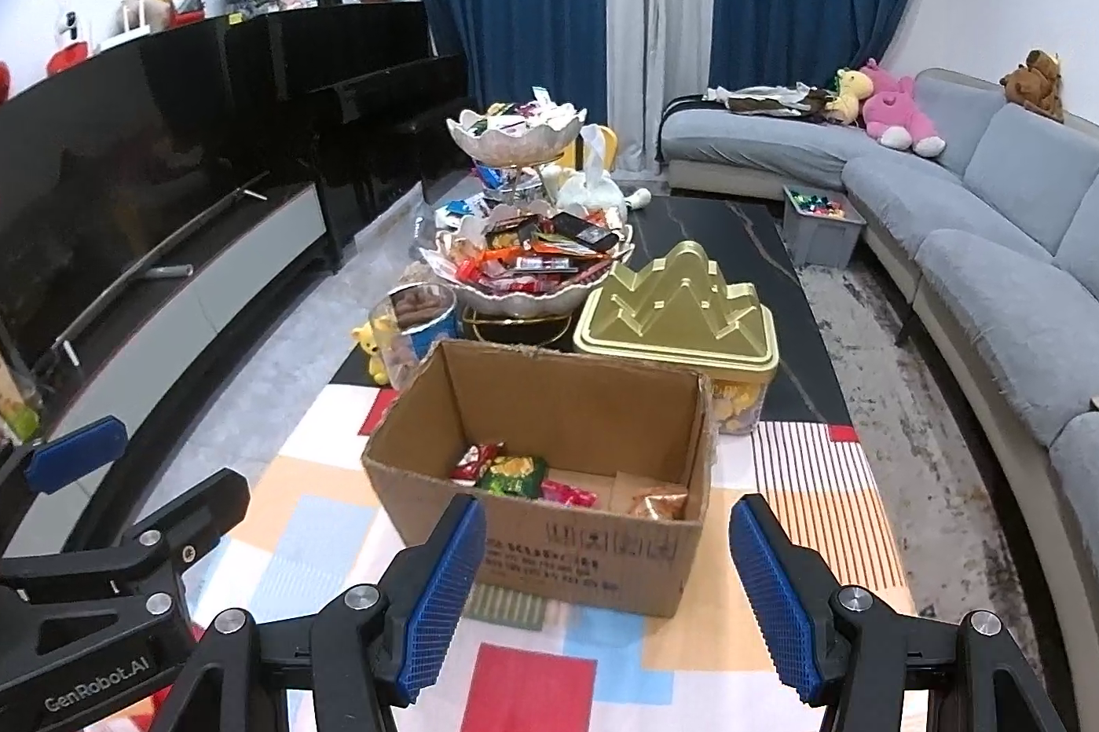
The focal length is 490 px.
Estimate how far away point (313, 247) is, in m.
1.515
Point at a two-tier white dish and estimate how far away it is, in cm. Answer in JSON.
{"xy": [527, 271], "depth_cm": 57.3}
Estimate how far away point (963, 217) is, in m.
1.124
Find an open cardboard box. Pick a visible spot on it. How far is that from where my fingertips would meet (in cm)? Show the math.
Where the fingertips would meet: at (612, 504), depth ≈ 12.9 cm
Open cardboard box: at (602, 546), depth ≈ 29.0 cm
Forward = object depth - fingertip depth = 29.0 - 12.9 = 16.1 cm
Right of the fingertips ≈ -0.5 cm
Down from the fingertips ≈ 7.3 cm
Distance = √(forward² + right² + down²) = √(16.1² + (-0.5)² + 7.3²) = 17.7 cm
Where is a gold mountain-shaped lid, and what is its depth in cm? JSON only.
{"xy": [680, 310], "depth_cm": 45.2}
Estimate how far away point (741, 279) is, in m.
0.783
